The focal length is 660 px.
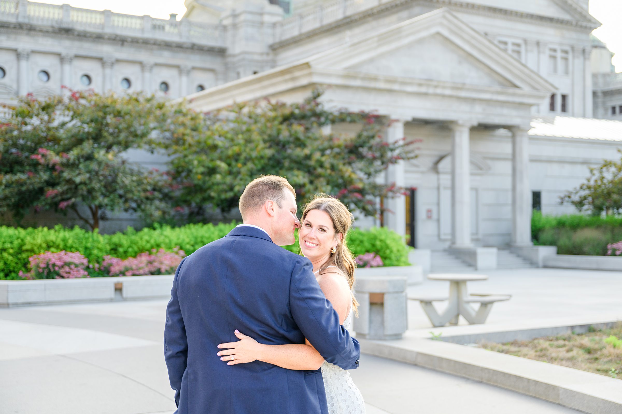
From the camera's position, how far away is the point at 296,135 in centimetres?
1848

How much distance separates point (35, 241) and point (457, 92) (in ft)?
50.3

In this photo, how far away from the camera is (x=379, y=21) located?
45.1 m

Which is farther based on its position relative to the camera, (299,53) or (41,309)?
(299,53)

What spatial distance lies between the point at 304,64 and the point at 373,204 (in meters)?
4.77

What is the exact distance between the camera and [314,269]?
12.3ft

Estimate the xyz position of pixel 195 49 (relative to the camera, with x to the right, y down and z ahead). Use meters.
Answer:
(-9.02, -12.29, 51.69)

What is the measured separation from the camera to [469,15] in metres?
47.0

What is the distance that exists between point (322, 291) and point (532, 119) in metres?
33.6

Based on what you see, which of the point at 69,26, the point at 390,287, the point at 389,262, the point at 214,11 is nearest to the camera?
the point at 390,287

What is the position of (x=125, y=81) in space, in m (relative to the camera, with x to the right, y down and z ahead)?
(-13.98, -9.44, 49.81)

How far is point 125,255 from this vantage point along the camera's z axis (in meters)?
15.1

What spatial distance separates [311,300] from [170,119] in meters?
17.2

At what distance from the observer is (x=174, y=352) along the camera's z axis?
128 inches

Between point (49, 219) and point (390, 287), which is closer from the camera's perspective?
point (390, 287)

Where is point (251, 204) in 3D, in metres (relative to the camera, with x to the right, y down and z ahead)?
(-0.29, -0.01, 3.20)

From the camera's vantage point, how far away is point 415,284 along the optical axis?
1802cm

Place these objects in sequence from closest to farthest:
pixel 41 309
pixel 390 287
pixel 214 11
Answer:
pixel 390 287 < pixel 41 309 < pixel 214 11

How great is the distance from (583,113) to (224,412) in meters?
58.1

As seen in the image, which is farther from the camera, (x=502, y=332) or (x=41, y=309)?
(x=41, y=309)

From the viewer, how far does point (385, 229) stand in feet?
60.8

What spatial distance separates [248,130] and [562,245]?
46.8 feet

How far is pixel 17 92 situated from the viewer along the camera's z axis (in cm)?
4547
